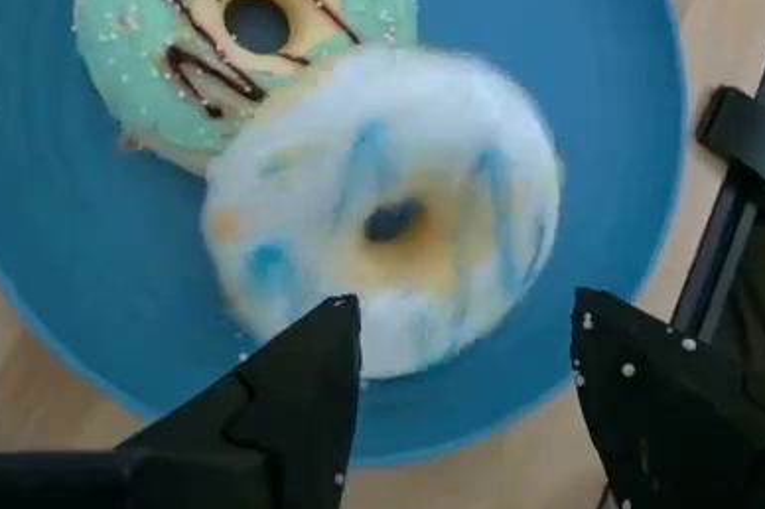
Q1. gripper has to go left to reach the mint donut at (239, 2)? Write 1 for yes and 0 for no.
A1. 1

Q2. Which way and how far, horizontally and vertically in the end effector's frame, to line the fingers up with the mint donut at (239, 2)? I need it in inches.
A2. 2.1 inches left / 1.8 inches up

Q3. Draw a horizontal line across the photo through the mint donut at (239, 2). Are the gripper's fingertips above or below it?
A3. Below

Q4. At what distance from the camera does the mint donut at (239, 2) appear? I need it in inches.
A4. Approx. 6.8 inches

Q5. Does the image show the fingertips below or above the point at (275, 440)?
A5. Above

